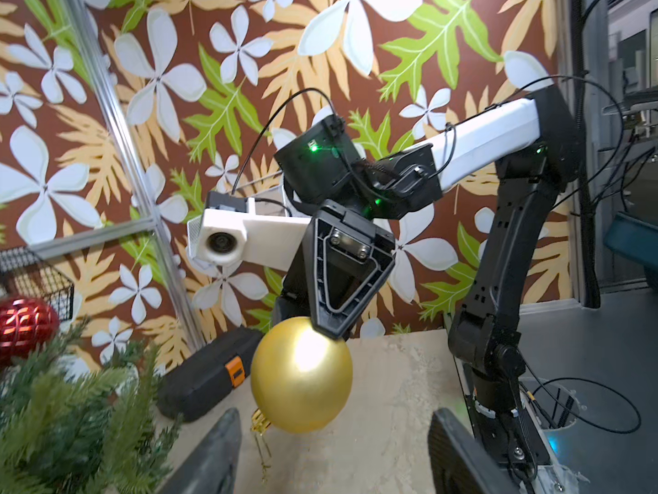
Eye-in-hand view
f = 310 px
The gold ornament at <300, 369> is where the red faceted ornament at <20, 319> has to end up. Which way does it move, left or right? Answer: right
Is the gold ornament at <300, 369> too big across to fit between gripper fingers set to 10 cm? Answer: no
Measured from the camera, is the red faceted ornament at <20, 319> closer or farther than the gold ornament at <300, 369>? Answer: farther
